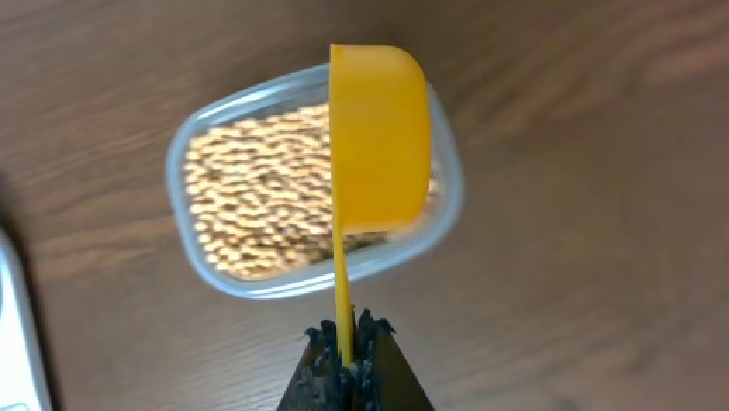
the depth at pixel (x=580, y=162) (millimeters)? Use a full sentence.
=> The distance between the lens and pixel (x=580, y=162) is 323 mm.
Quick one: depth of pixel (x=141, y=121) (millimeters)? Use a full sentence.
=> The z-distance from the camera to pixel (x=141, y=121) is 334 mm.
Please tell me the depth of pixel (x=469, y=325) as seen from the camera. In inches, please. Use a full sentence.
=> The z-distance from the camera to pixel (x=469, y=325) is 12.5 in.
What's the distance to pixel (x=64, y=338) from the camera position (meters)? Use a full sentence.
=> Pixel (x=64, y=338) sits 0.324 m from the camera.
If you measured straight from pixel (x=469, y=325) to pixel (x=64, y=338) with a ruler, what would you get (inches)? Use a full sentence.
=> The direct distance between pixel (x=469, y=325) and pixel (x=64, y=338) works out to 11.6 in.
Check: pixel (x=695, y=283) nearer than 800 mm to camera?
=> Yep
